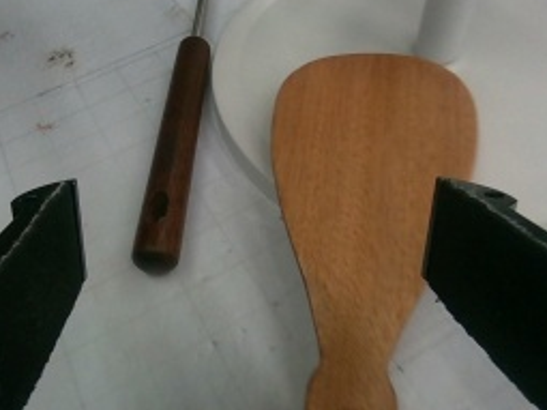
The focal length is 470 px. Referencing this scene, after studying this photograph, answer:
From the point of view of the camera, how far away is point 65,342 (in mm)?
160

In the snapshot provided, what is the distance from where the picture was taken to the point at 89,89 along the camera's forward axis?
0.24 metres

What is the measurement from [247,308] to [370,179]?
6.3 cm

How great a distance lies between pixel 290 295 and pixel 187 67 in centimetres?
11.9

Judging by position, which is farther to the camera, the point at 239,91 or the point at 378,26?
the point at 378,26

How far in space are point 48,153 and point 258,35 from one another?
0.400 ft

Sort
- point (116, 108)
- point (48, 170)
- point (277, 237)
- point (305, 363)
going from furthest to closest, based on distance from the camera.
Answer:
1. point (116, 108)
2. point (48, 170)
3. point (277, 237)
4. point (305, 363)

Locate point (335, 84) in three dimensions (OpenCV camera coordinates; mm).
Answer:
(25, -50, 196)

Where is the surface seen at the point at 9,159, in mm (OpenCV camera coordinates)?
(-128, -22, 210)

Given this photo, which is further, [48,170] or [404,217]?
[48,170]

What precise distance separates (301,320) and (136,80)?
0.15 m

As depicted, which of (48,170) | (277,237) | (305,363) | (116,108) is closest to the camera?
(305,363)

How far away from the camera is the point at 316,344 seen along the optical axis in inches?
6.29

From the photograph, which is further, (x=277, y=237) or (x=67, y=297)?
(x=277, y=237)

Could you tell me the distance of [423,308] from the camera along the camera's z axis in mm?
167

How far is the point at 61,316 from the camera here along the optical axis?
3.28 inches

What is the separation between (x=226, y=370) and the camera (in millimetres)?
155

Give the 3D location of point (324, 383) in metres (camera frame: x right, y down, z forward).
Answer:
(0.014, 0.051, 0.138)

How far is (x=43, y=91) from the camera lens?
237 millimetres

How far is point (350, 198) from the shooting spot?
170mm

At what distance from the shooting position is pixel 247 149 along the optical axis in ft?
0.64

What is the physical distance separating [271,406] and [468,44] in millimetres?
181

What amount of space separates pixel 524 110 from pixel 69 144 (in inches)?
7.84
